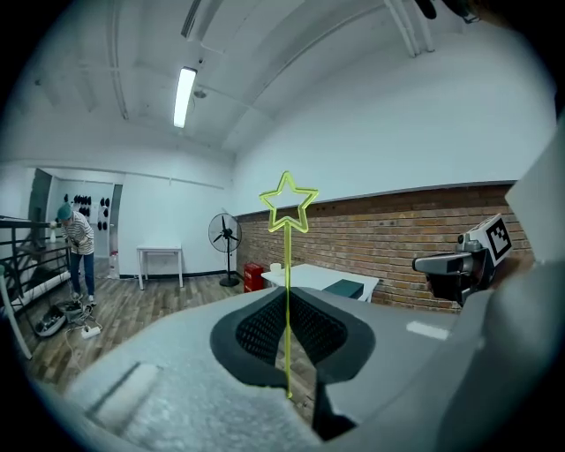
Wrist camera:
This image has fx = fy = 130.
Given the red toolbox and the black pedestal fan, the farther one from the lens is the black pedestal fan.
